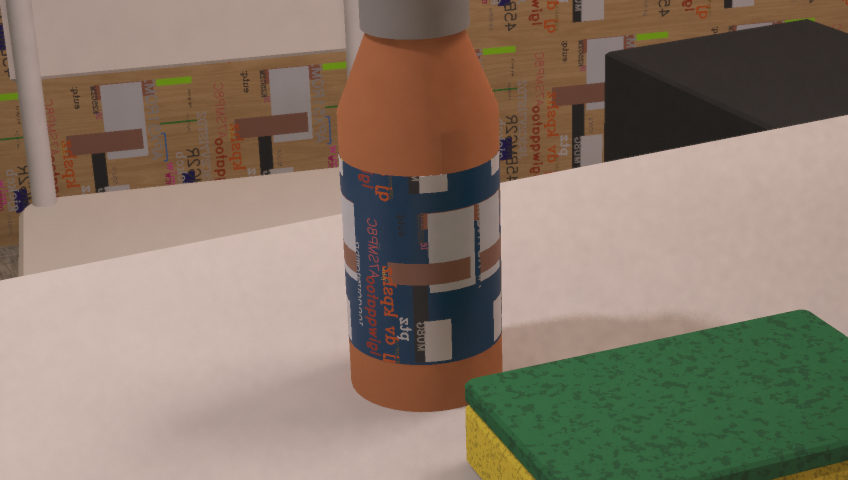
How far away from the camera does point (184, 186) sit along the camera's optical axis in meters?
1.921

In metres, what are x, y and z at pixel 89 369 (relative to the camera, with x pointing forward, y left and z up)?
(0.490, 0.102, -0.039)

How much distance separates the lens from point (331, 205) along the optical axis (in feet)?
6.062

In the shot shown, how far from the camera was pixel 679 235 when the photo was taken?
0.573 metres

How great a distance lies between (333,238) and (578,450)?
0.698 ft

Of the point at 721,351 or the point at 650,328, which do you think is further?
the point at 650,328

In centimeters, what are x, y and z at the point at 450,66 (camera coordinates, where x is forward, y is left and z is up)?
(42.9, -0.7, 4.6)

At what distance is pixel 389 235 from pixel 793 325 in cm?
11.4

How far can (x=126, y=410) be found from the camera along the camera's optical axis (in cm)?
46.5

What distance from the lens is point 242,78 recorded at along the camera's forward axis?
2.966 m

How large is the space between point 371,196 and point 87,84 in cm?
255.2

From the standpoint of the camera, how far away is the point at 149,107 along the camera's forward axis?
2946mm

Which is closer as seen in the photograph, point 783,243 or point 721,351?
point 721,351

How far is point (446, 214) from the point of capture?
436 mm

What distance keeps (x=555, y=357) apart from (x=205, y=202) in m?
1.415

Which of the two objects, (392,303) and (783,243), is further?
(783,243)

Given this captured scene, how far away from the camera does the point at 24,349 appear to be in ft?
1.654
